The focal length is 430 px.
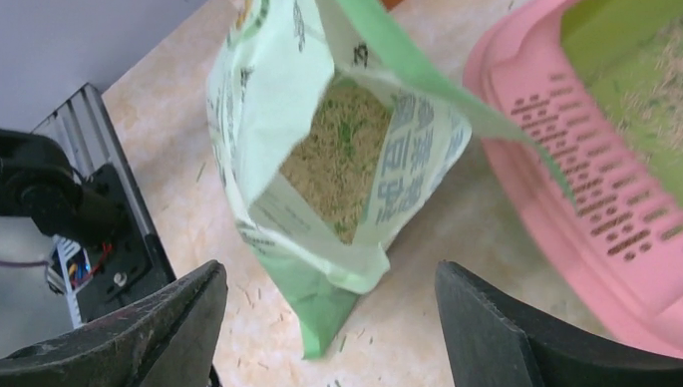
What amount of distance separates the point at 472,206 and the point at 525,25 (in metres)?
0.148

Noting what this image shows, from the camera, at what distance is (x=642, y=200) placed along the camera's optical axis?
9.31 inches

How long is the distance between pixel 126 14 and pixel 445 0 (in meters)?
0.501

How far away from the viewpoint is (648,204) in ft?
0.769

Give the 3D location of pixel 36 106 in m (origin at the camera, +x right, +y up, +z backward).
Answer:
(-0.494, 0.141, -0.701)

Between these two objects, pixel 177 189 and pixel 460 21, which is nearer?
pixel 460 21

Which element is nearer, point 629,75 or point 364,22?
point 364,22

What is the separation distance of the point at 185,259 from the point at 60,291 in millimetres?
186

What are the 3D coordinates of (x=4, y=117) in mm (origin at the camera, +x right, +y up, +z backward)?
(-535, 121, -686)

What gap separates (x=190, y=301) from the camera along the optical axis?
0.112 m

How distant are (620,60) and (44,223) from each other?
0.569m

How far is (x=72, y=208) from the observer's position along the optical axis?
45.6 centimetres

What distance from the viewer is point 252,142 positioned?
0.211 m

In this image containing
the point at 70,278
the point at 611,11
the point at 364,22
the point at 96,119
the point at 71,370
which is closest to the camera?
the point at 71,370

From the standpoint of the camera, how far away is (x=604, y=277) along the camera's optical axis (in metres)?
0.225

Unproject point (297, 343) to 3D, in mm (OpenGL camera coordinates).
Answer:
(-39, -133, -378)

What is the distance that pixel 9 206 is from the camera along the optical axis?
41.4cm

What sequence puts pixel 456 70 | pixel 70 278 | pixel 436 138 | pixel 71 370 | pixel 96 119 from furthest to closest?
pixel 96 119
pixel 70 278
pixel 456 70
pixel 436 138
pixel 71 370

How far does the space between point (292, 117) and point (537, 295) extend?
234mm

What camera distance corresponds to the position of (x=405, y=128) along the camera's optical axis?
26.4cm

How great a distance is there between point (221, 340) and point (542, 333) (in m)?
0.378

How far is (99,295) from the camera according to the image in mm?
484

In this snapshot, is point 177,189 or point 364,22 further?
point 177,189
